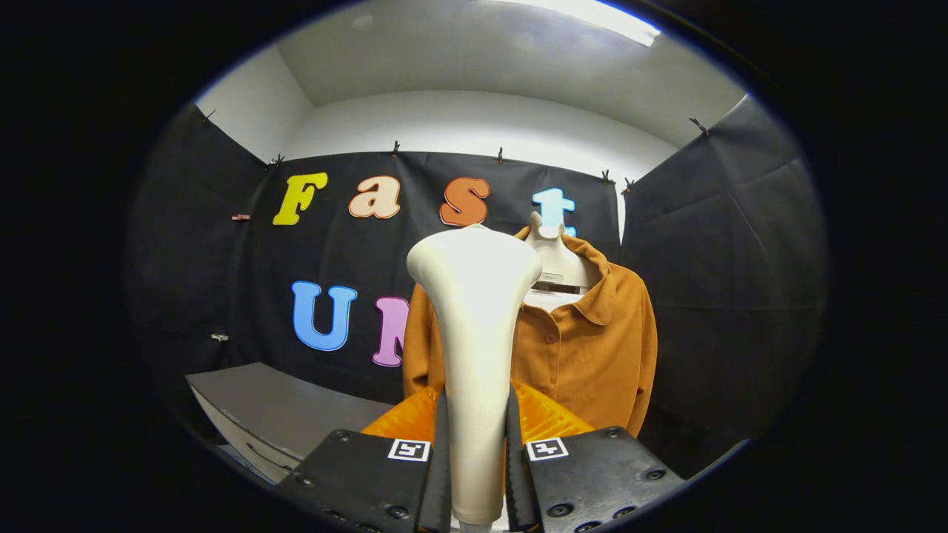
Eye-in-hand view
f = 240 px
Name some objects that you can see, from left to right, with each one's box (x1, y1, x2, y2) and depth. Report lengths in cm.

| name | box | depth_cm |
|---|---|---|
| black curtain | [230, 152, 619, 403] | 86.6 |
| yellow letter F | [273, 172, 327, 225] | 86.0 |
| blue letter U | [292, 281, 357, 351] | 83.4 |
| brown button-up shirt | [402, 235, 657, 436] | 32.6 |
| white hanger stand | [524, 212, 601, 312] | 37.1 |

